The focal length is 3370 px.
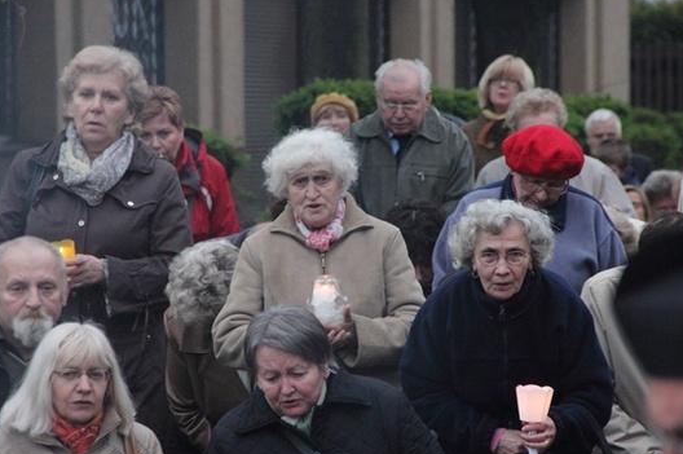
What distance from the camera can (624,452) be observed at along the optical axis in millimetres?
12833

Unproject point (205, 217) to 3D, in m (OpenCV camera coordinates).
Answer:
(-0.69, -0.05, 17.09)

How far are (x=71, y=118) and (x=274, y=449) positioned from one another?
256cm

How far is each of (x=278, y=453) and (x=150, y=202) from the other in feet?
6.61

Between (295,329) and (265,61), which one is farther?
(265,61)

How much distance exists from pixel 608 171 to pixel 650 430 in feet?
16.1

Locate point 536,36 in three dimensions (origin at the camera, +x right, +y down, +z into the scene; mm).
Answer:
(2027, -1980, 35086)

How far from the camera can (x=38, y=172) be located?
13.8 metres

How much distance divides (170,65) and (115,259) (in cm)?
2226

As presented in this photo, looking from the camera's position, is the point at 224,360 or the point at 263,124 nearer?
the point at 224,360

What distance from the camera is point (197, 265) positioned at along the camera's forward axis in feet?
44.6

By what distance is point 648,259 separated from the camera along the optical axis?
15.3 feet

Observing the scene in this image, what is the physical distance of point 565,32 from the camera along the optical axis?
49.1m

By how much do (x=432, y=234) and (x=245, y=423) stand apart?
289 centimetres

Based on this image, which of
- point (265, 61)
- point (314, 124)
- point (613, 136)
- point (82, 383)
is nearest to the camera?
point (82, 383)

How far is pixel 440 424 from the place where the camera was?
40.5 ft

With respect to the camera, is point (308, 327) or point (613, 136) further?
point (613, 136)

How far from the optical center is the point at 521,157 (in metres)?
13.8

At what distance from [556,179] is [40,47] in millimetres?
18368

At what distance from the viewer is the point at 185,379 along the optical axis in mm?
14064

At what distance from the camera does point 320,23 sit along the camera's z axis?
29124 millimetres

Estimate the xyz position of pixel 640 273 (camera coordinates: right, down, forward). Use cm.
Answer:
(41, 6, 466)

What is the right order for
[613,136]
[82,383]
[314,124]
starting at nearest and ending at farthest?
[82,383], [314,124], [613,136]
